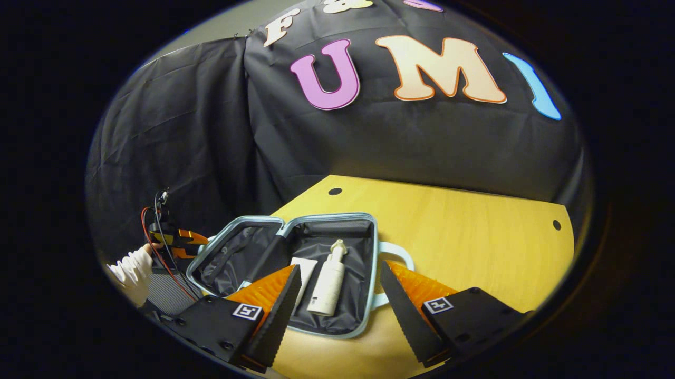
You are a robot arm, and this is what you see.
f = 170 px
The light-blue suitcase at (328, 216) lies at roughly 17.5 in from the camera.
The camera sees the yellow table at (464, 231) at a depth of 14.1 in.
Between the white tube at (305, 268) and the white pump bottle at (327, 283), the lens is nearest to the white pump bottle.
